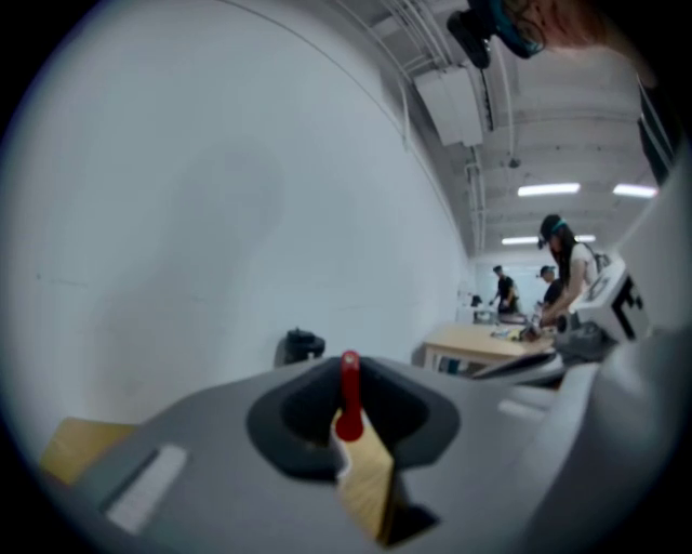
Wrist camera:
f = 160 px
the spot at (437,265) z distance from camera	1368 mm
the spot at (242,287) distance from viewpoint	278 mm
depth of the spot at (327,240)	433 mm
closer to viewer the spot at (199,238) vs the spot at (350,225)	The spot at (199,238)
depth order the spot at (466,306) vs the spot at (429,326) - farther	The spot at (466,306)
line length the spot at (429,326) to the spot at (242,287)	1290 mm
